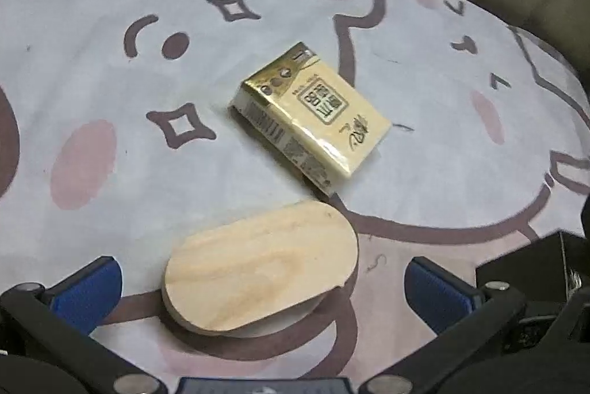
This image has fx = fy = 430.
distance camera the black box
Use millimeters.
About 206mm.
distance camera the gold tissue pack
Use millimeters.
About 224mm.
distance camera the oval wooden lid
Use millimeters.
About 179mm.
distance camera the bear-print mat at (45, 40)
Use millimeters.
About 226mm.
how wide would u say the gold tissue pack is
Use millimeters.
About 74mm.
